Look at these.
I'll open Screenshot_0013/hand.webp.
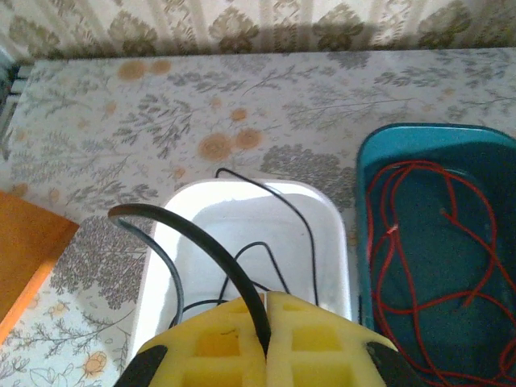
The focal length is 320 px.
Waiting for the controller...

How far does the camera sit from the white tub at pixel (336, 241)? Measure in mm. 260 mm
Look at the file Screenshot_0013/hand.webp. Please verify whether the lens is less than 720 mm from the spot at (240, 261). yes
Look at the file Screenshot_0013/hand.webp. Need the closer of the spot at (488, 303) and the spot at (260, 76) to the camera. the spot at (488, 303)
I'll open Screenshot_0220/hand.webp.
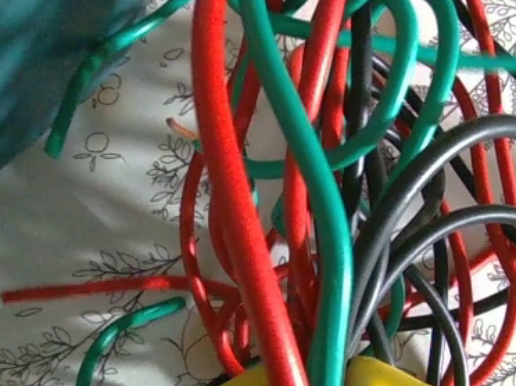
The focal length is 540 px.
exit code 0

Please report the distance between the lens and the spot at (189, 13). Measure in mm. 150 mm
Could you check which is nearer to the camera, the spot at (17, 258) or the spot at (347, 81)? the spot at (347, 81)
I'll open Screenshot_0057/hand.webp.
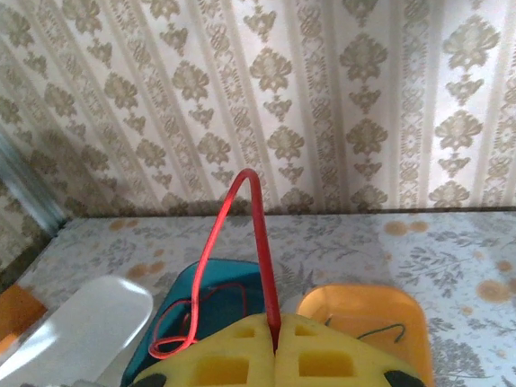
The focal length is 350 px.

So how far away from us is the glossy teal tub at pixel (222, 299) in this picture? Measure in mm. 588 mm
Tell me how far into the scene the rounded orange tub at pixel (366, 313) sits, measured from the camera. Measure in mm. 495 mm
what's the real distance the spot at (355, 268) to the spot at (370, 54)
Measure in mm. 336 mm
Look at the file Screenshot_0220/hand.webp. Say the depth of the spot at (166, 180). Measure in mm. 139 mm
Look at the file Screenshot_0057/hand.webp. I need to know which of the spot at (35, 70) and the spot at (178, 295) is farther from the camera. the spot at (35, 70)
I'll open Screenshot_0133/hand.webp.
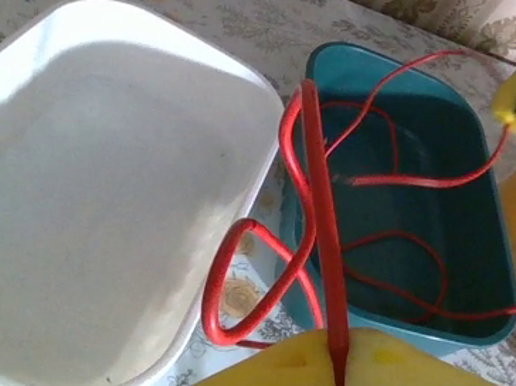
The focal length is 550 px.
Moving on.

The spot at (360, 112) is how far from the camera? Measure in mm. 483 mm
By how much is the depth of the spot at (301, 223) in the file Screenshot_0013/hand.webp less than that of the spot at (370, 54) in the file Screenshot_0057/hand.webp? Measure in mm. 192 mm
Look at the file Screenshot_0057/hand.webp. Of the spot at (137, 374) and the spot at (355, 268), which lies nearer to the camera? the spot at (137, 374)
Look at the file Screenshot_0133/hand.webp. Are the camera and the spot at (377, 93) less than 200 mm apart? no
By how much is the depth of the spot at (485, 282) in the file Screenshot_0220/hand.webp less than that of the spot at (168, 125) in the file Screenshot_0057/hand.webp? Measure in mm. 536 mm
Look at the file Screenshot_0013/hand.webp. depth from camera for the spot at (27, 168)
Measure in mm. 376 mm
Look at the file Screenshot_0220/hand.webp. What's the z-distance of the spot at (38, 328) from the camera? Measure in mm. 131 mm
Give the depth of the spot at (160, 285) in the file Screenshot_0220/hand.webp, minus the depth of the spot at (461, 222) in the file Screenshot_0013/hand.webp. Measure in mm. -191 mm
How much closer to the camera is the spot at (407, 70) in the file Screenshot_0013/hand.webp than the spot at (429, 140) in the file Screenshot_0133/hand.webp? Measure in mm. 74 mm
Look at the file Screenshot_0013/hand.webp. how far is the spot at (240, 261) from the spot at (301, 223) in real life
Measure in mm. 73 mm
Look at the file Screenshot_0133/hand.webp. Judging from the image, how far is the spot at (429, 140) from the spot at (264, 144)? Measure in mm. 194 mm
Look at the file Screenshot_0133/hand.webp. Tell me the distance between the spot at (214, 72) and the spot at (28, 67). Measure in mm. 115 mm
